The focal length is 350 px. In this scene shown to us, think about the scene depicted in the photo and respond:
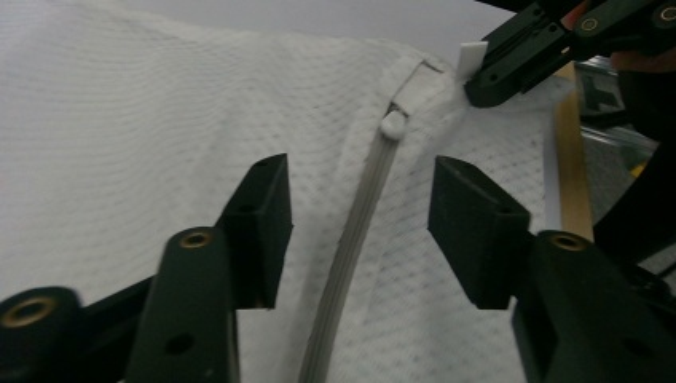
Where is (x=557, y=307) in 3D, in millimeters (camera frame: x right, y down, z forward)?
(39, 21, 61)

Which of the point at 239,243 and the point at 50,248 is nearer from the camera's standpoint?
the point at 239,243

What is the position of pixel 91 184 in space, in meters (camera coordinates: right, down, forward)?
(-0.123, -0.004, 0.171)

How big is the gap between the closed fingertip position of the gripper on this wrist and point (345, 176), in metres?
0.051

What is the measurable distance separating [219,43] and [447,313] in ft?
0.702

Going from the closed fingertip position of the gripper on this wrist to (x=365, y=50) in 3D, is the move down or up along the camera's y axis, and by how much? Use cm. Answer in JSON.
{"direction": "up", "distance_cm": 7.6}

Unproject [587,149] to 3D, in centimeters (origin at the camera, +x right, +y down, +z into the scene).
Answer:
(77.7, -13.3, 107.0)

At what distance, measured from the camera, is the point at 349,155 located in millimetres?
164

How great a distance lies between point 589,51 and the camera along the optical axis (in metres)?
0.135

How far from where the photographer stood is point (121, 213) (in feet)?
0.542

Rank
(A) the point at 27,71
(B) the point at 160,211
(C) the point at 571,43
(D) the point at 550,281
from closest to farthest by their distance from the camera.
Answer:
(D) the point at 550,281
(C) the point at 571,43
(B) the point at 160,211
(A) the point at 27,71

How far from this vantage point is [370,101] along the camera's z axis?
0.169 m

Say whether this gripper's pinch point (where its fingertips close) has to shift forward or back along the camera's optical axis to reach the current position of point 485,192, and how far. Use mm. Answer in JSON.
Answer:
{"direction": "back", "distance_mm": 29}

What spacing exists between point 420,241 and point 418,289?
21 mm

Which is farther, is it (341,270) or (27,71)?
(27,71)

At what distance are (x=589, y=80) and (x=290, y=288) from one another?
1.460 m

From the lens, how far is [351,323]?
0.472ft

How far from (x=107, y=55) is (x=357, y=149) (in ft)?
0.573

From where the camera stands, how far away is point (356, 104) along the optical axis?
17.2cm

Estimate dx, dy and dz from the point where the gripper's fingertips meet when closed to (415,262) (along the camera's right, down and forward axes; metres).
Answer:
(0.025, 0.030, 0.044)

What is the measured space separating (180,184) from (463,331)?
5.89 inches

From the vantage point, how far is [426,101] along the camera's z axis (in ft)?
0.529

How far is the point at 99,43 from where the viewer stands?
21.9 cm

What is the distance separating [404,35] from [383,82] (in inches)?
4.72

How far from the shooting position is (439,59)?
165 millimetres

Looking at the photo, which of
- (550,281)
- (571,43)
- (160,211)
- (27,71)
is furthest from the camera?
(27,71)

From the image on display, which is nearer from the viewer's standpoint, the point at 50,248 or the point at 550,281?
the point at 550,281
